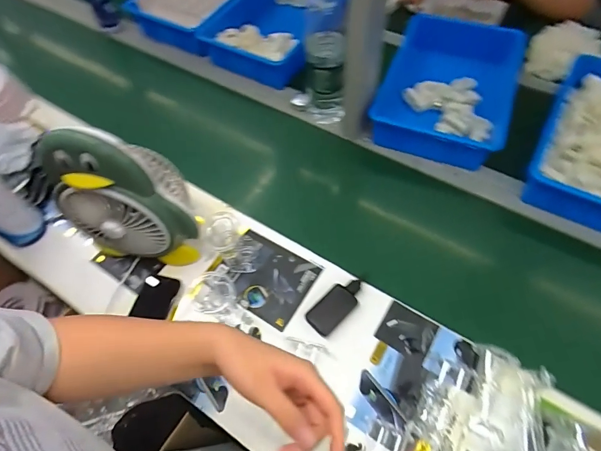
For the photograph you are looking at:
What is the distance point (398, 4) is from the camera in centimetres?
107.2

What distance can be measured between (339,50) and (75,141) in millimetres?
515

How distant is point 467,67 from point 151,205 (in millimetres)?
851

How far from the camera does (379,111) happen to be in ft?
2.51

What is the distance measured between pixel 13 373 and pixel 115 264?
464 mm

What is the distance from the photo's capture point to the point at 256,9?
1071mm

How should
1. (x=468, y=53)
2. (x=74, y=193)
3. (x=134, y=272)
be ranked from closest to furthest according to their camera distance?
(x=74, y=193), (x=134, y=272), (x=468, y=53)

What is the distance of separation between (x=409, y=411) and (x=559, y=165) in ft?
1.92

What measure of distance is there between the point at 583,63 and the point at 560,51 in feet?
0.38

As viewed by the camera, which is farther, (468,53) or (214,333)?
(468,53)

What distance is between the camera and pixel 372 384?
23.26 inches

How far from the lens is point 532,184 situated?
70.1 centimetres

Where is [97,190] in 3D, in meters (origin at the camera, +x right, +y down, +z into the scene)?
(-0.312, -0.052, 0.562)

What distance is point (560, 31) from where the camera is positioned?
94.6cm

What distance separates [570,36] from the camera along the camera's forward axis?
92.0 centimetres

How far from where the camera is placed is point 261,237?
749mm

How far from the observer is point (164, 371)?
347 mm

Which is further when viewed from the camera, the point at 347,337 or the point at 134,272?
the point at 134,272

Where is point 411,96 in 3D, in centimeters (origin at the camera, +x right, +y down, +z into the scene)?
(26.3, -30.5, 87.2)

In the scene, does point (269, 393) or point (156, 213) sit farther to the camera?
point (156, 213)

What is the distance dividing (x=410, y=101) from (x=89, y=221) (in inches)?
28.75

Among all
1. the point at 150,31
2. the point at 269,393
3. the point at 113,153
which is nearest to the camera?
the point at 269,393

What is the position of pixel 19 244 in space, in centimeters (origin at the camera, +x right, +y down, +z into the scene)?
(-58.0, 4.1, 75.4)
